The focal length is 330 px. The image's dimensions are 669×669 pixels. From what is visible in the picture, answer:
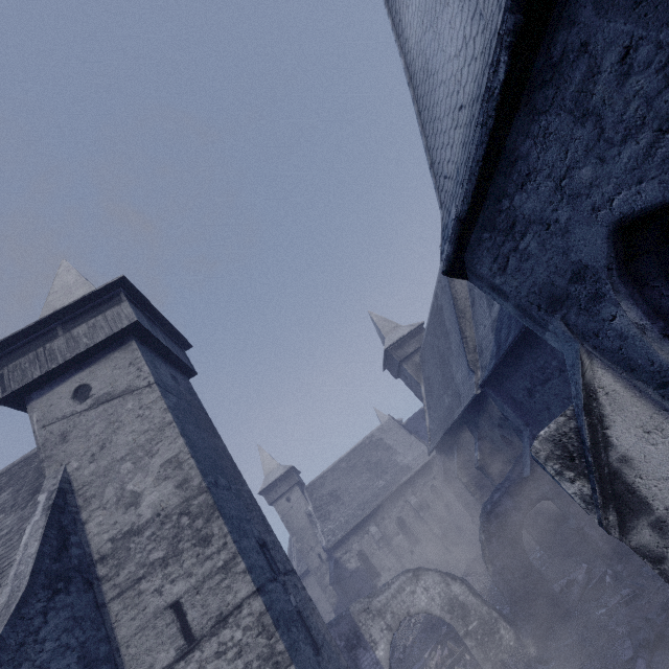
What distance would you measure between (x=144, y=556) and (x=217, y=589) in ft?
5.61

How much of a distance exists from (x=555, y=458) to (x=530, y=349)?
27.2 feet

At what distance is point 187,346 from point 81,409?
514 centimetres

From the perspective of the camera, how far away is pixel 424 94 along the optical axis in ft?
14.1

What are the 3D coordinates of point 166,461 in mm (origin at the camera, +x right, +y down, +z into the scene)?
(-3850, 2914, 7676)

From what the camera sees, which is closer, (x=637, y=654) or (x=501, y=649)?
(x=637, y=654)

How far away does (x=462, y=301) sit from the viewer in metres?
15.6

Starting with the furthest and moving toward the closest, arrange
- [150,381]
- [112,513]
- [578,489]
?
[150,381], [112,513], [578,489]

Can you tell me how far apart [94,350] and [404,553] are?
29735 millimetres

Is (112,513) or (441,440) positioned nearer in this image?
(112,513)

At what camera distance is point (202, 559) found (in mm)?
6664

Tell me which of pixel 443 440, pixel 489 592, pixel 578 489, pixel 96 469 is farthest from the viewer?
pixel 443 440

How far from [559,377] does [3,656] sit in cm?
1297

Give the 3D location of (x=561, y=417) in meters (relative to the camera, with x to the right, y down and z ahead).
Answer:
(2.25, 0.82, 3.30)

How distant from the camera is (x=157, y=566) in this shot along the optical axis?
6.69m

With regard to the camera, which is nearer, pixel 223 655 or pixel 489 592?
pixel 223 655

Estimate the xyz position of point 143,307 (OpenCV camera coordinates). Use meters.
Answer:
(-6.24, -0.87, 10.94)

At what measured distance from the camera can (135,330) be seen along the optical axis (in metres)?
9.55

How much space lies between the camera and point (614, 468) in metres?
2.90

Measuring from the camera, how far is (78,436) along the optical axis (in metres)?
8.20

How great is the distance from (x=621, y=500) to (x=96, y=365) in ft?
35.9

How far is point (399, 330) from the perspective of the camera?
1172 inches

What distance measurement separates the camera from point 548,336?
11.8ft
